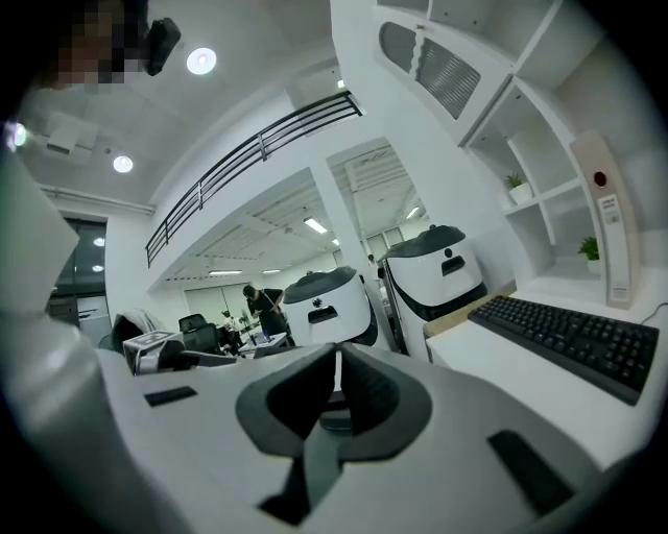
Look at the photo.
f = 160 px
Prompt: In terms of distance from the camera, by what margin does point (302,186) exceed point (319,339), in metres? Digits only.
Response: 1.4

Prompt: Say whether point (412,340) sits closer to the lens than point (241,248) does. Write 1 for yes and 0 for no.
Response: 1

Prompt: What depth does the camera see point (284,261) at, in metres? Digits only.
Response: 5.2

